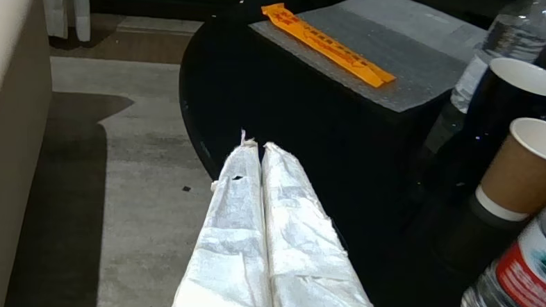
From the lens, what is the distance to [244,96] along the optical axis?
60.8 cm

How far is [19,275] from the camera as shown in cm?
76.9

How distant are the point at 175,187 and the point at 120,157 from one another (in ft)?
0.54

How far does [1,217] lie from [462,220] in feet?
1.81

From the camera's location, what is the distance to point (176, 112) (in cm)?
125.7

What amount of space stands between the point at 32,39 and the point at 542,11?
0.74 m

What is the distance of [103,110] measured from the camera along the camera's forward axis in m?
1.19

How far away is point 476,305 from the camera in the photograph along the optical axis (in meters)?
0.38

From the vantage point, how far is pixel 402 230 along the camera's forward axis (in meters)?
0.48

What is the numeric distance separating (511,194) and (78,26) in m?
1.34

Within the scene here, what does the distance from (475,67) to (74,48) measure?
118.5cm

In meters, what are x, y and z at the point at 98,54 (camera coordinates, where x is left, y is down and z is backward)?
(0.556, -0.316, -1.396)

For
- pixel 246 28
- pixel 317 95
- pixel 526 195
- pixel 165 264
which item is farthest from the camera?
pixel 165 264

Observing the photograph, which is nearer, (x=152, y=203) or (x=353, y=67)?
(x=353, y=67)

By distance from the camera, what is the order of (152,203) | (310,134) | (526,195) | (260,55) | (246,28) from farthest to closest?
(152,203)
(246,28)
(260,55)
(310,134)
(526,195)

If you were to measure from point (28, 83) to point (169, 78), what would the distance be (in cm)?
72.6

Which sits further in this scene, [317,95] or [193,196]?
[193,196]

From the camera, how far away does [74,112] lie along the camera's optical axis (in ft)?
3.80

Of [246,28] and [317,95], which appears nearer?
[317,95]

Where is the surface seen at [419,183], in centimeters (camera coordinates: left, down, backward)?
(-17.0, 3.6, -55.1)

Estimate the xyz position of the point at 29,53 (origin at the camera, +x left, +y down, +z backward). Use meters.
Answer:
(0.388, -0.161, -0.683)

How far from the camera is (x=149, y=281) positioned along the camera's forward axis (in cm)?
82.8

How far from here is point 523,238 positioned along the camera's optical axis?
35.1 centimetres
